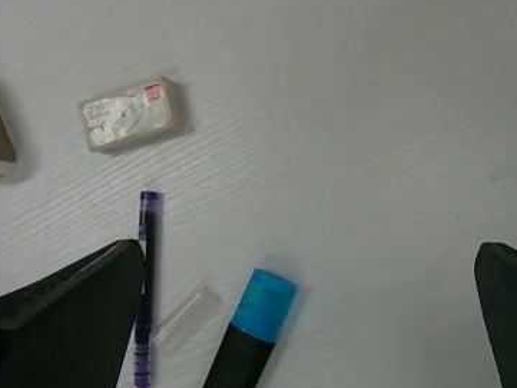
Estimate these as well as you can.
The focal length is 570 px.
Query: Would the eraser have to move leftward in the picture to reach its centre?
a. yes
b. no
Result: b
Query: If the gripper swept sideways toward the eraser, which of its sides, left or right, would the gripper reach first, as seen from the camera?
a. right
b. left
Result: a
